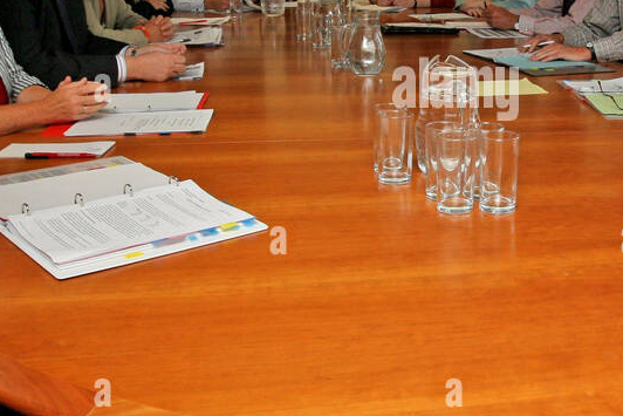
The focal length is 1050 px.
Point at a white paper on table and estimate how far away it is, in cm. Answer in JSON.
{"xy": [124, 223], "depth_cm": 137.7}
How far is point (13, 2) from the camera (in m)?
2.44
